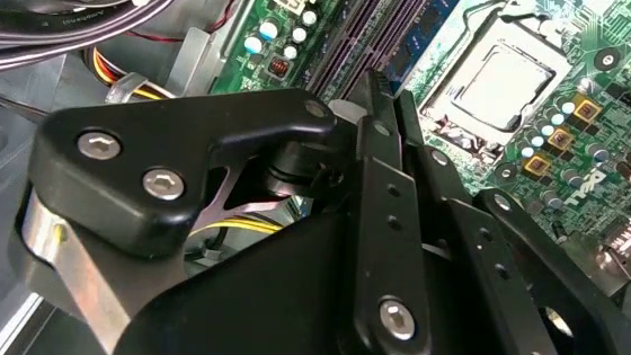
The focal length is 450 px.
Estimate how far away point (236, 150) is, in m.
0.092
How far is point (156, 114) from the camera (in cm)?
8.4
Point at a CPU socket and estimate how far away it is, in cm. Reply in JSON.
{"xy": [509, 70], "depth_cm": 20.8}
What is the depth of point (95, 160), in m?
0.069
